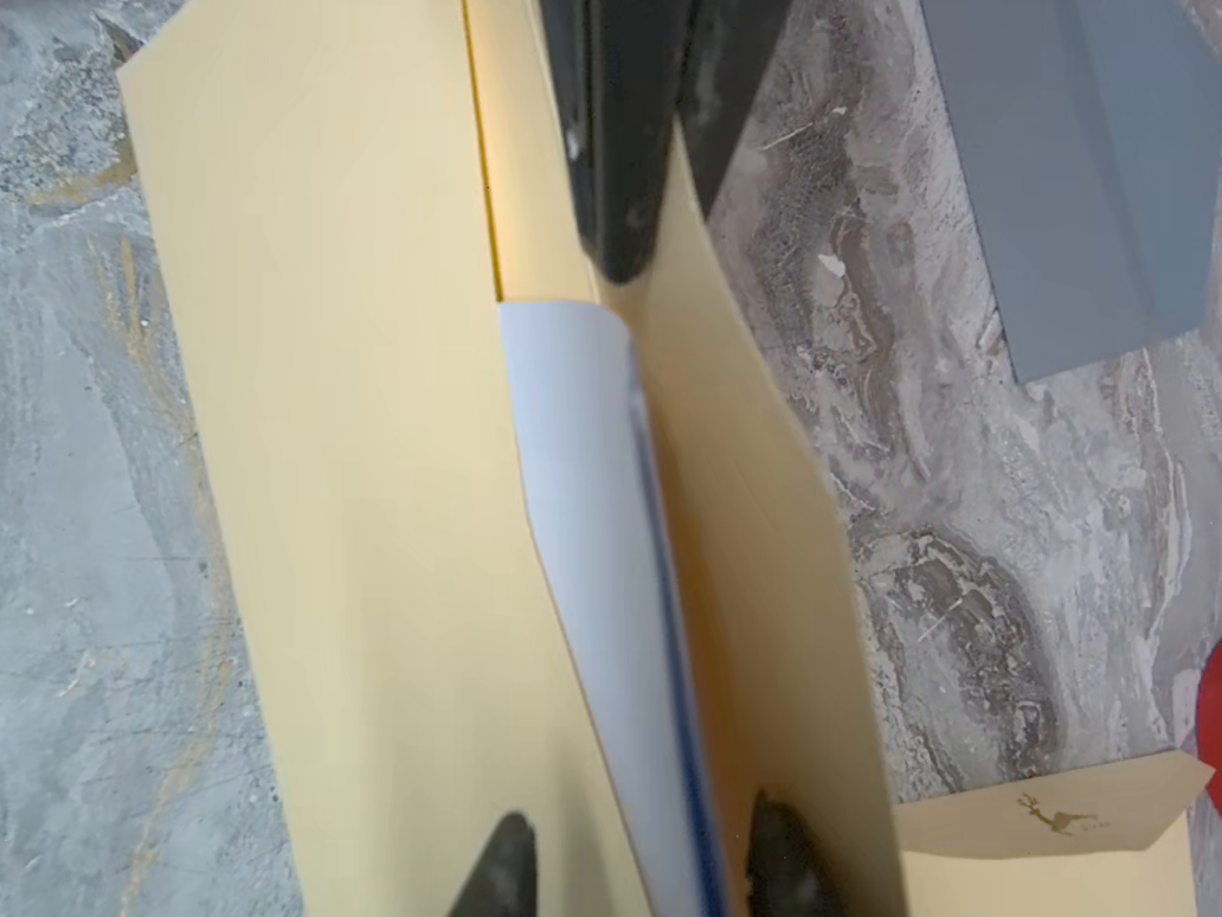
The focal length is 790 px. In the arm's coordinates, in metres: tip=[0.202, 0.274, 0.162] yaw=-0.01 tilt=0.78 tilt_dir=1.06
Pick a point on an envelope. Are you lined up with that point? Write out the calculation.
Envelope: pixel (326, 319)
Going straight down, the gripper lands at: (435, 691)
Offset right in the image: about -0.040 m
Offset up in the image: about 0.076 m
Image right, in the arm's axes = (cos(yaw), sin(yaw)) = (cos(-0.01), sin(-0.01)) = (1.000, -0.010)
Image up, in the arm's axes = (-sin(yaw), cos(yaw)) = (0.010, 1.000)
Move = offset right * image right + offset up * image up = -0.040 * (1.000, -0.010) + 0.076 * (0.010, 1.000) = (-0.039, 0.076) m
Target = tip + move = (0.202, 0.274) + (-0.039, 0.076) = (0.163, 0.350) m
Length of the move = sqrt((-0.039)^2 + 0.076^2) = 0.085 m
Lined up (within 0.02 m)? 0.085 >= 0.02, so no
